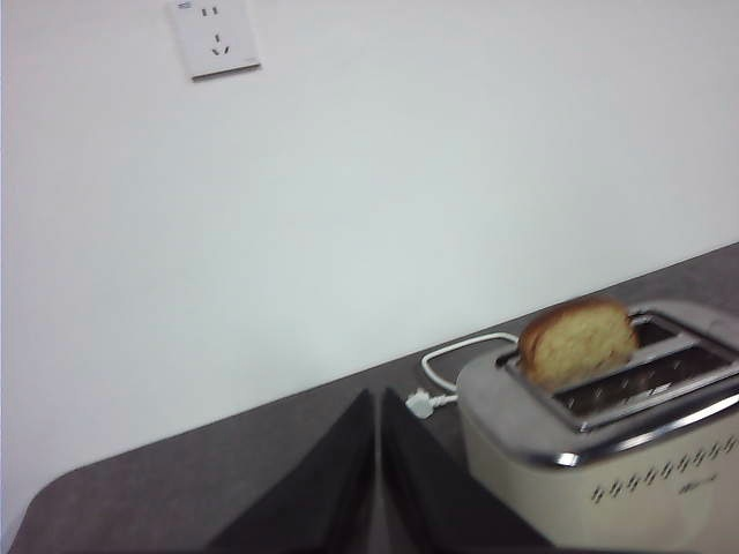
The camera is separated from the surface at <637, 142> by 0.89 m.
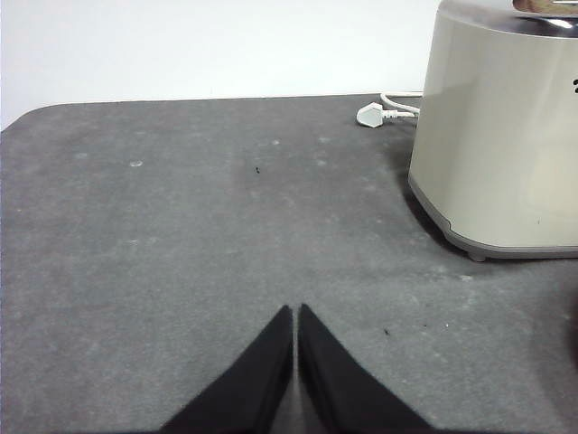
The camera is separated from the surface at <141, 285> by 0.31 m.
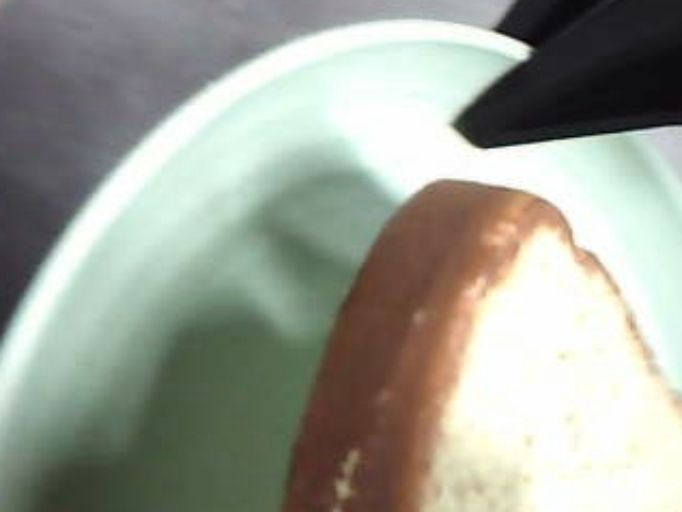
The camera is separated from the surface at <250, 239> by 0.19 m.
